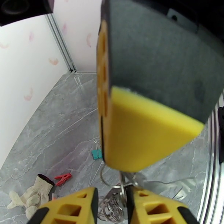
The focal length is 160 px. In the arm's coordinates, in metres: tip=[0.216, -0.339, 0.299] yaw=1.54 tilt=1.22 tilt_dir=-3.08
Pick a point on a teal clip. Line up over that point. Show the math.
Teal clip: at (96, 153)
Where the gripper would land: (142, 215)
Offset right in the picture ≈ -0.118 m
Offset up in the picture ≈ 0.184 m
Picture right, in the arm's axes = (cos(yaw), sin(yaw)) = (cos(1.54), sin(1.54)) = (0.031, 1.000)
Picture up, in the arm's axes = (-sin(yaw), cos(yaw)) = (-1.000, 0.031)
Move = offset right * picture right + offset up * picture up = -0.118 * (0.031, 1.000) + 0.184 * (-1.000, 0.031) = (-0.188, -0.112) m
Goal = tip + move = (0.216, -0.339) + (-0.188, -0.112) = (0.028, -0.451) m
Distance to move = sqrt((-0.188)^2 + (-0.112)^2) = 0.219 m
Already lined up (within 0.02 m)? 0.219 >= 0.02, so no
